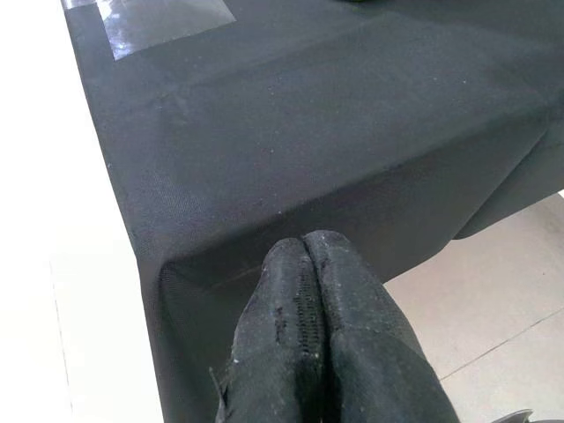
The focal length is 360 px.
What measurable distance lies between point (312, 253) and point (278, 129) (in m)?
0.130

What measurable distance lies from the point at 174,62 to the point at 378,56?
13.4cm

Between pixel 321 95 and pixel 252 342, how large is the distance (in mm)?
178

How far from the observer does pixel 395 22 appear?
0.248m

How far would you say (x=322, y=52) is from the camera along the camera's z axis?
0.762 ft

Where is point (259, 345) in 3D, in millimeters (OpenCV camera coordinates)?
(-4, 20, 55)

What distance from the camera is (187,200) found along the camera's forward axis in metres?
0.171

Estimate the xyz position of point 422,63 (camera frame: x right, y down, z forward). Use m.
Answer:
(0.084, -0.092, 0.218)

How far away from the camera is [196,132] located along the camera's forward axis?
205 millimetres

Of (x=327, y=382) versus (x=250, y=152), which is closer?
(x=327, y=382)

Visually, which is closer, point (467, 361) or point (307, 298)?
point (307, 298)

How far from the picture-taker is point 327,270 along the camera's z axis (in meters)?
0.069

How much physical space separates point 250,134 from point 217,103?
3.6 cm

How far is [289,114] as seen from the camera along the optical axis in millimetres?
201

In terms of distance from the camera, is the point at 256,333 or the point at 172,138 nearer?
the point at 256,333

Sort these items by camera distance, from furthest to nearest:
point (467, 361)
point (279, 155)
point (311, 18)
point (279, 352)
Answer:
point (467, 361) → point (311, 18) → point (279, 155) → point (279, 352)

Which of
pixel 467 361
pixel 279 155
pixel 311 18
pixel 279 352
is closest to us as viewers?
pixel 279 352

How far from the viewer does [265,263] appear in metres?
0.079

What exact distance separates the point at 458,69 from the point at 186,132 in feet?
0.540

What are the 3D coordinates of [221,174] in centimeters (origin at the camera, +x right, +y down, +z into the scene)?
(-3.2, -2.0, 18.2)

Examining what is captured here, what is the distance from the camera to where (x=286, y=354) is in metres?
0.053

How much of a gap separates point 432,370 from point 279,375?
0.93 inches

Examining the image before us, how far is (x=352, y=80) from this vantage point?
21.3cm
